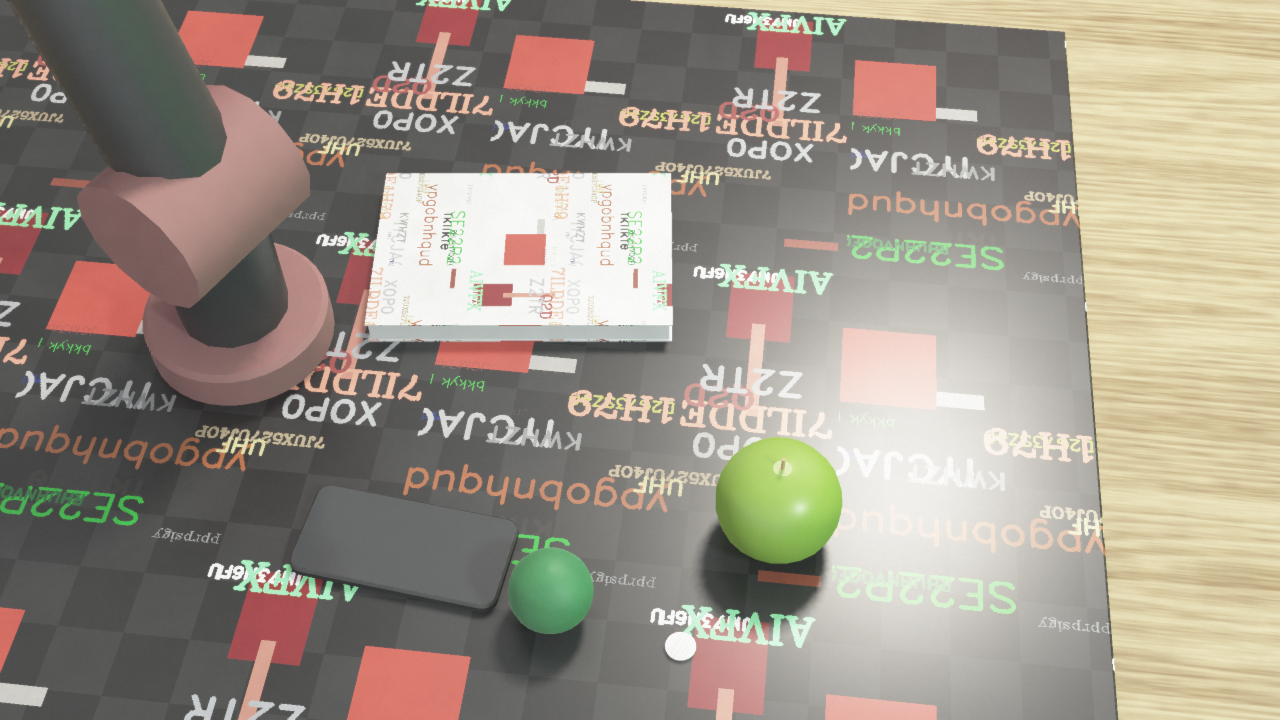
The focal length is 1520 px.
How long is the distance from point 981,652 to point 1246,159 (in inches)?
53.26

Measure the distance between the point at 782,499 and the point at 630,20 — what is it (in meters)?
0.552

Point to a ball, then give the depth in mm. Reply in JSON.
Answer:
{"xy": [550, 590], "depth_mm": 939}

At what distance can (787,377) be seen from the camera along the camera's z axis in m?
1.101

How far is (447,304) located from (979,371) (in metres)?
0.391

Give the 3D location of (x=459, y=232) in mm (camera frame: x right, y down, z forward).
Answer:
(-138, -97, 1162)

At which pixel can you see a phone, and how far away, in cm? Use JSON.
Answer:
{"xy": [405, 548], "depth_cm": 100.7}

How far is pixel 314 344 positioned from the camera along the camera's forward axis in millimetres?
1088

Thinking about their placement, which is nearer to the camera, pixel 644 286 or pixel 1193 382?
pixel 644 286

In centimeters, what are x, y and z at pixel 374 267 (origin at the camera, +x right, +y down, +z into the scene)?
(-19.9, -6.9, 114.1)

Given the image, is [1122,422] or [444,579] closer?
[444,579]

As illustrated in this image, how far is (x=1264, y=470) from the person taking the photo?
70.02 inches

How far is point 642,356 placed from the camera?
3.651ft

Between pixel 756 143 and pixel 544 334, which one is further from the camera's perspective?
pixel 756 143

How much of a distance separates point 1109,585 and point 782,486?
866mm

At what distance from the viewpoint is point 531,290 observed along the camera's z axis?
1126mm

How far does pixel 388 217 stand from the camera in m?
1.171

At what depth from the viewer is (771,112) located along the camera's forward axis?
1.266m

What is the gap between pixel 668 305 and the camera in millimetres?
1117
